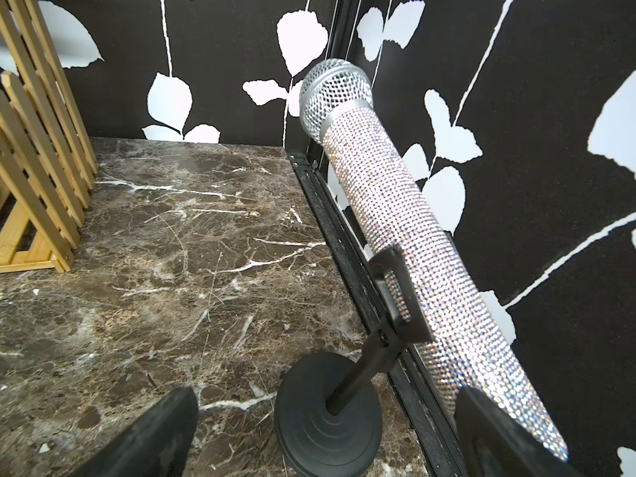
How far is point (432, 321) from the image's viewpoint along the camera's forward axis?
124mm

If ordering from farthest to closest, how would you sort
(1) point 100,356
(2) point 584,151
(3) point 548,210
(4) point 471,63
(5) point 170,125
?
(5) point 170,125, (4) point 471,63, (1) point 100,356, (3) point 548,210, (2) point 584,151

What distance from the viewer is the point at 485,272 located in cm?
30.6

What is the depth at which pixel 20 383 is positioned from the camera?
0.240m

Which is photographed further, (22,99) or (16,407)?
(22,99)

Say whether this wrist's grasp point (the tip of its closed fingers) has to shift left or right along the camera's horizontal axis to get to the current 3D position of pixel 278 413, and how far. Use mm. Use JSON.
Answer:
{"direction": "left", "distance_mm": 41}

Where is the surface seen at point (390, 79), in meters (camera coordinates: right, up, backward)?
(0.116, 0.235, -0.428)

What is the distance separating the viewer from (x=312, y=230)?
0.465m

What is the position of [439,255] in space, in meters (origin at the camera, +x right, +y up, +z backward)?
(0.060, -0.008, -0.132)

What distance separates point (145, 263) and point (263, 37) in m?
0.417

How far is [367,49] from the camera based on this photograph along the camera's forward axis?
478 mm

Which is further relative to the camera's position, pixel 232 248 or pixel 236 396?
pixel 232 248

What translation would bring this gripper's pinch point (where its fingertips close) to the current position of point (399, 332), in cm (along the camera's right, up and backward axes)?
(4.2, 0.5, -4.8)

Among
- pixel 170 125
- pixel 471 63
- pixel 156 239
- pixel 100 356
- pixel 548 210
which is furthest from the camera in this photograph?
pixel 170 125

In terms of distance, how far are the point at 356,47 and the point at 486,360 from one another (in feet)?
1.791

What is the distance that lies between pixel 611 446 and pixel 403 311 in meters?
0.251

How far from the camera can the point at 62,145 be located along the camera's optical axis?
1.097 ft

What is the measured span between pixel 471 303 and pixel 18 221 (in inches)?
18.74

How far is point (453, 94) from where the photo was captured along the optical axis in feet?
1.078

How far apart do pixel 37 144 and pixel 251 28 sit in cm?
36.5

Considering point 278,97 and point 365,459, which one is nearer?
point 365,459

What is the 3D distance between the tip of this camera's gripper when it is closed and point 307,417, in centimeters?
19.4

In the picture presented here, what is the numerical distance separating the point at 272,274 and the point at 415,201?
0.904 ft

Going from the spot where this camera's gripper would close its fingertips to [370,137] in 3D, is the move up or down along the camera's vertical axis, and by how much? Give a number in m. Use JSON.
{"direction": "up", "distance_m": 0.108}

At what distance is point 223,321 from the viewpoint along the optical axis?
1.051 feet

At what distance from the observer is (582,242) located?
0.226 meters

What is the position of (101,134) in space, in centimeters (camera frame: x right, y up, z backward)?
(-40.7, 18.2, -51.2)
